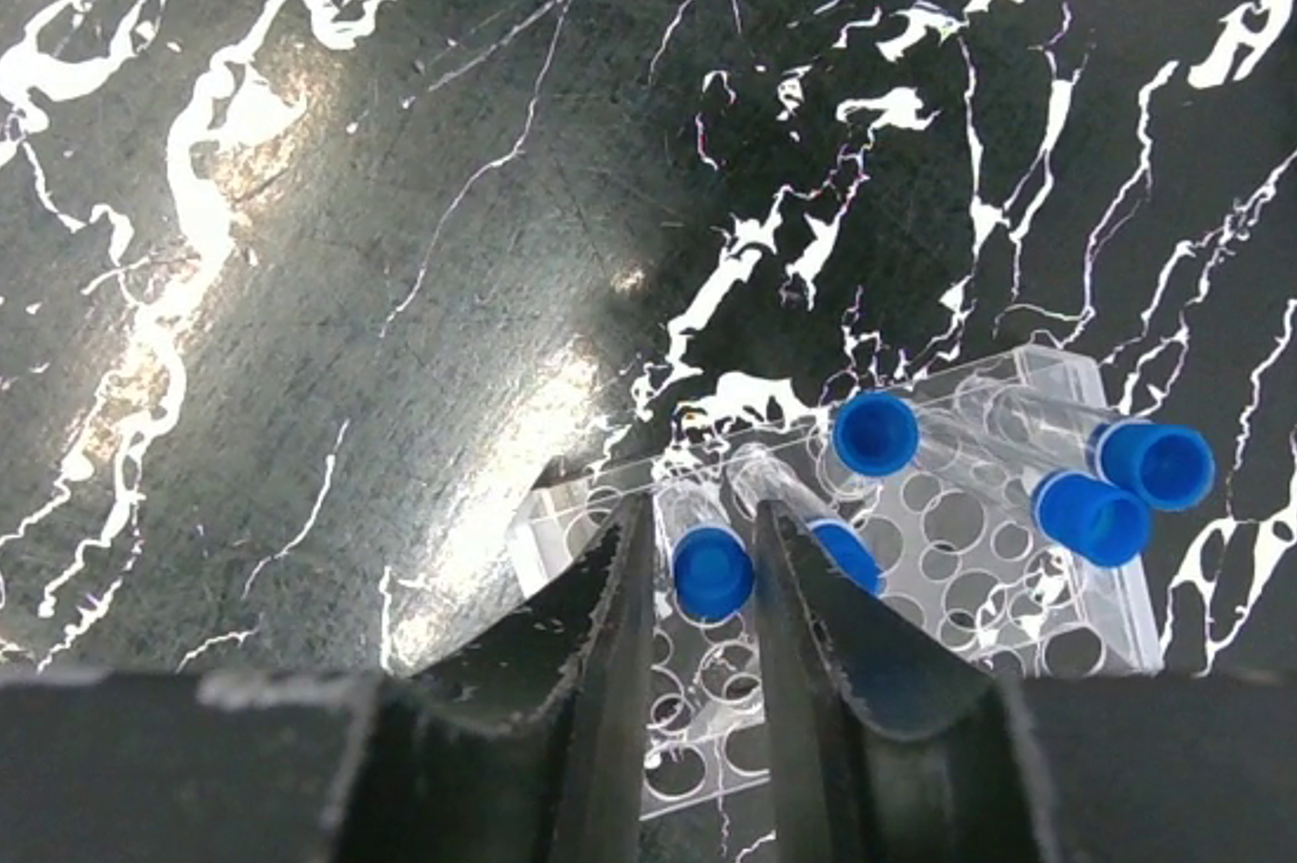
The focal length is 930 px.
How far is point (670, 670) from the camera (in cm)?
23.9
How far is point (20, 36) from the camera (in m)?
0.21
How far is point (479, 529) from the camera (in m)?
0.23
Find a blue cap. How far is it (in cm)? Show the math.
Position in the image: (1085, 515)
Endpoints: (1036, 489), (1145, 544)
Apparent span = √((1145 − 1036)² + (544 − 489)²) = 122 px
Real span ≈ 1.9 cm
Depth = focal length × real span / apparent span = 930 × 1.9 / 122 = 14.5 cm
